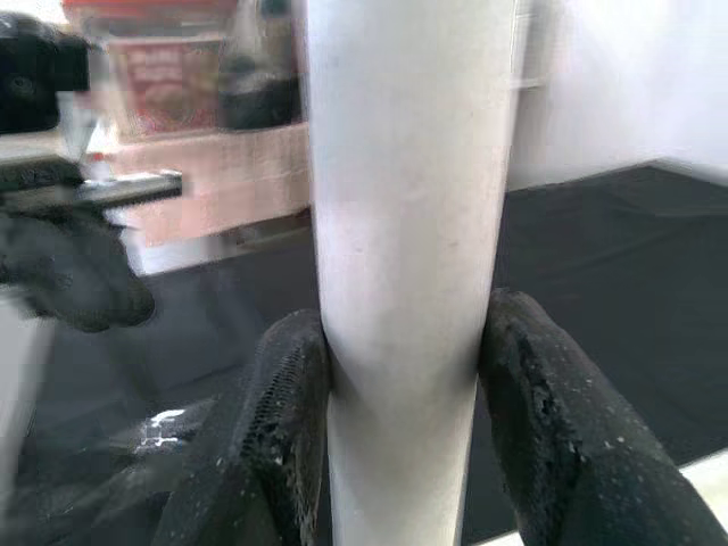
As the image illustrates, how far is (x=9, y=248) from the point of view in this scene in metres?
0.16

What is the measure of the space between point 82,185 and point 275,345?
16.6cm

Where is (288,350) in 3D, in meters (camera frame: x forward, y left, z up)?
(0.079, 0.013, -0.014)

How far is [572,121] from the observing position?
79.8 cm

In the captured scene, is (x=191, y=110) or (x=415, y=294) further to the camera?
(x=191, y=110)

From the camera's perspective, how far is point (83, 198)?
196mm

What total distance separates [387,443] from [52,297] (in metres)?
0.14

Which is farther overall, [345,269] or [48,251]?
[48,251]

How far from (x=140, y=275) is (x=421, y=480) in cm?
15.9

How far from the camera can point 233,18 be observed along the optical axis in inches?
31.62

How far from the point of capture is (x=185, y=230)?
86.9cm

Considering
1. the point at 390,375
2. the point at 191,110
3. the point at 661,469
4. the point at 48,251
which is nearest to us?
the point at 661,469

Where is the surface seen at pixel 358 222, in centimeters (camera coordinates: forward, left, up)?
(7.1, 0.1, 0.7)

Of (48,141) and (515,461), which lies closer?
(515,461)

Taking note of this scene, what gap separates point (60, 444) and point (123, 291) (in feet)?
0.46

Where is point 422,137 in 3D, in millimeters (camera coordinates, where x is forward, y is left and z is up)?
(65, -8, 18)

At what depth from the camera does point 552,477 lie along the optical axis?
6.1cm

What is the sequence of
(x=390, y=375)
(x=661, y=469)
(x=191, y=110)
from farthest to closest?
(x=191, y=110)
(x=390, y=375)
(x=661, y=469)

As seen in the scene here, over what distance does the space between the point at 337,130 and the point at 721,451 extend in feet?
0.98

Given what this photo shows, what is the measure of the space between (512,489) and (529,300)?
34mm

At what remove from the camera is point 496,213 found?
75 millimetres

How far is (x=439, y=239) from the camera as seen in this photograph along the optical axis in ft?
0.23

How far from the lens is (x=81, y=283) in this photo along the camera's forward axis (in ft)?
0.55
